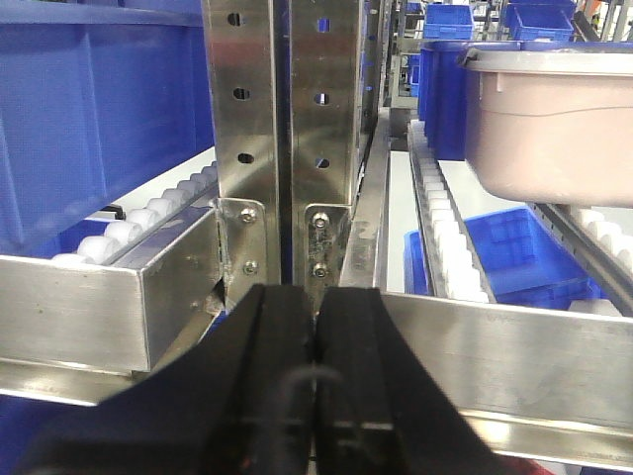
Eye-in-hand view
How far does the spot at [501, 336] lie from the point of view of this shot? The spot at [501, 336] sits about 266 millimeters away.
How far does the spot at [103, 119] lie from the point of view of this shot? The spot at [103, 119] sits about 424 millimeters away.
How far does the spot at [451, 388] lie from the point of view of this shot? The spot at [451, 388] sits about 282 millimeters away.
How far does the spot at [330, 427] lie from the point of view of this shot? The spot at [330, 427] sits about 72 millimeters away.
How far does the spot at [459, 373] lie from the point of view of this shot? The spot at [459, 373] sits about 278 millimeters away.
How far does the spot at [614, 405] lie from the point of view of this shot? The spot at [614, 405] sits about 272 millimeters away.
